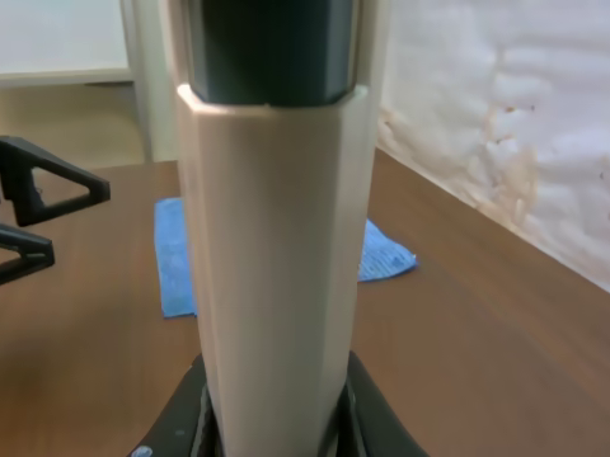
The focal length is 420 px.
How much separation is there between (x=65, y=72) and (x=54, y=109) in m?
0.189

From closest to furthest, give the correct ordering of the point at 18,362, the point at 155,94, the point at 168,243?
the point at 18,362
the point at 168,243
the point at 155,94

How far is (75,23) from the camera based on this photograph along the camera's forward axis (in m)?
1.176

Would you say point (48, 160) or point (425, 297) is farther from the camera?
point (425, 297)

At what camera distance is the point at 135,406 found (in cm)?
33.1

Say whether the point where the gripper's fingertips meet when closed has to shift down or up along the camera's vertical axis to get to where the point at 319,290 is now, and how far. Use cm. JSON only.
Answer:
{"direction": "up", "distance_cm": 2.3}

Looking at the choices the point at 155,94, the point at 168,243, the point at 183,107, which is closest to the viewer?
the point at 183,107

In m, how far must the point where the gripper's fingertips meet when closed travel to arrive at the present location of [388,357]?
0.322

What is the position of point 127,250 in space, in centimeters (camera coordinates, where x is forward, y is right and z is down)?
(53.8, -23.7, 3.0)

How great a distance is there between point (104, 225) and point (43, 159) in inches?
13.31

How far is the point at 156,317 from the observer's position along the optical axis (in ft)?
1.394

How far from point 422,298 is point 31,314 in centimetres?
42.8

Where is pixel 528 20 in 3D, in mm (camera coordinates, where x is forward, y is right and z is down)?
(562, 288, -270)

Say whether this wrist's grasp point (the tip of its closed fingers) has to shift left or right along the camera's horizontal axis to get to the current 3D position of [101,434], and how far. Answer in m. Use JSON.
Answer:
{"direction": "left", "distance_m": 0.151}

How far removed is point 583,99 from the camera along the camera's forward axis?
50.9 cm

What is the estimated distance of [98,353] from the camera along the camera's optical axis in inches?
14.94

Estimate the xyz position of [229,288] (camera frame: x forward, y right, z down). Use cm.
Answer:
(5.7, -1.1, 0.8)

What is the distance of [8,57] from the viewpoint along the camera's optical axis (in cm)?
114.0

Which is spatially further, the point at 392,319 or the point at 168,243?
the point at 168,243

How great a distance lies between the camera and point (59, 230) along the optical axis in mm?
580

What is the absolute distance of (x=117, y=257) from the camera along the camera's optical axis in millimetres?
525

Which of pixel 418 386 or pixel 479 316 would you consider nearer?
pixel 418 386

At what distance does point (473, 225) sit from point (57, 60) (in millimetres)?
1247

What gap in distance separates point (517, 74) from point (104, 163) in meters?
1.376

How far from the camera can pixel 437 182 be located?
0.768 metres

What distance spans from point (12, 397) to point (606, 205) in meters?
0.635

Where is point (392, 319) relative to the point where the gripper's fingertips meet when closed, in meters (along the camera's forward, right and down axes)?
(0.347, 0.098, 0.065)
